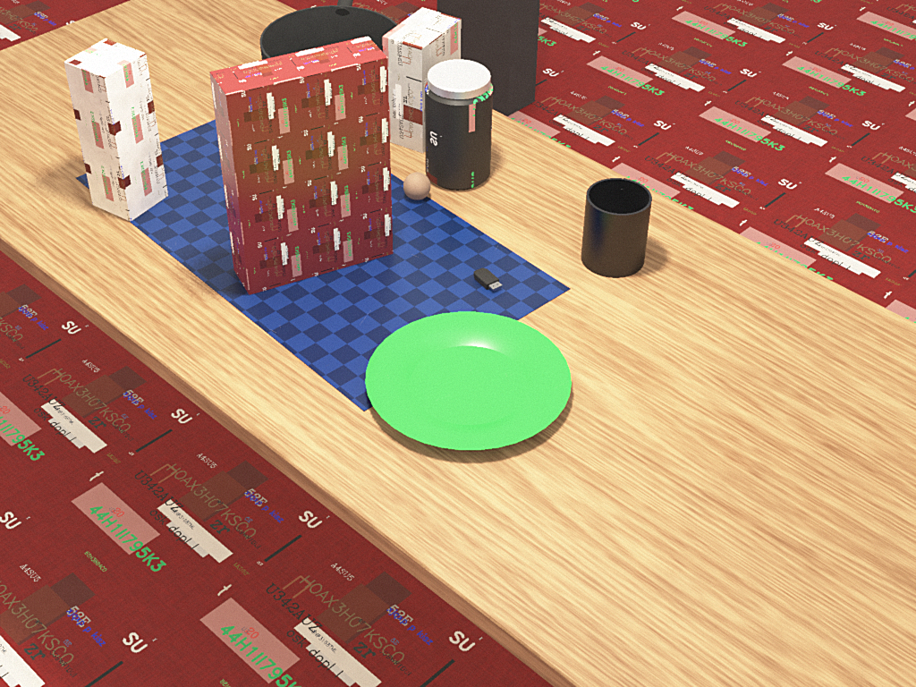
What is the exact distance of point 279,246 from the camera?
5.265ft

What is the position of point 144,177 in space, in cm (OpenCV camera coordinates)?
(-40.2, -21.3, 173.2)

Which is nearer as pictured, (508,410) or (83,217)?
(508,410)

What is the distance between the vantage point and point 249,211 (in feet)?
5.10

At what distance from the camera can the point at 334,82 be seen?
1.50 m

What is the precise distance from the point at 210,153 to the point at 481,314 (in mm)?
519

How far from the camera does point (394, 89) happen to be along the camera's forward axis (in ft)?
6.01

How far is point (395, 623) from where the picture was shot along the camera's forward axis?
2.04 metres

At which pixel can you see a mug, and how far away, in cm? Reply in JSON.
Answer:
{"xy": [615, 233], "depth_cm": 162.0}

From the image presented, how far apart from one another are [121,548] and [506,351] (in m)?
0.90

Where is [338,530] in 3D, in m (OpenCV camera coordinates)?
(-0.193, 0.301, 2.177)

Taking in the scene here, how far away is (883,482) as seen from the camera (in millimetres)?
1404

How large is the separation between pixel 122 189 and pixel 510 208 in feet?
1.64

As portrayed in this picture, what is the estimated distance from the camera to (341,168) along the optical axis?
157.8 cm

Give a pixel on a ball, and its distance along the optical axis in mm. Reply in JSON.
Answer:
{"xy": [417, 186], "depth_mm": 1759}

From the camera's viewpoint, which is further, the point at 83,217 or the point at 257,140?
the point at 83,217

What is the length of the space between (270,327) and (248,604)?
64.2 cm

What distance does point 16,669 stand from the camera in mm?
1967

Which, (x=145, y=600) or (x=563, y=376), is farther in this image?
(x=145, y=600)
